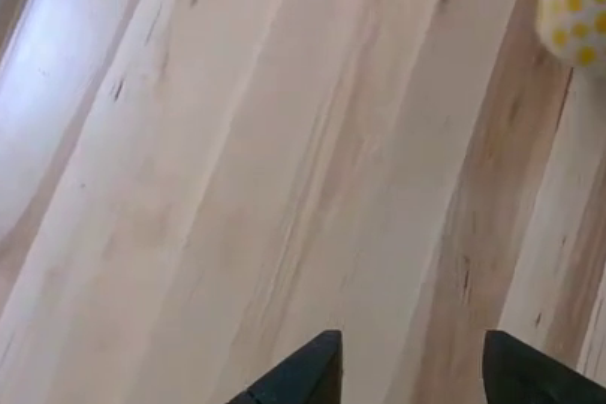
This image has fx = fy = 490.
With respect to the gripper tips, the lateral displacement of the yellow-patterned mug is 96 millimeters to the right.
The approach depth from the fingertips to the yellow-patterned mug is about 156 millimeters.
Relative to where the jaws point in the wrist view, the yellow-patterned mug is 84 millimeters up.
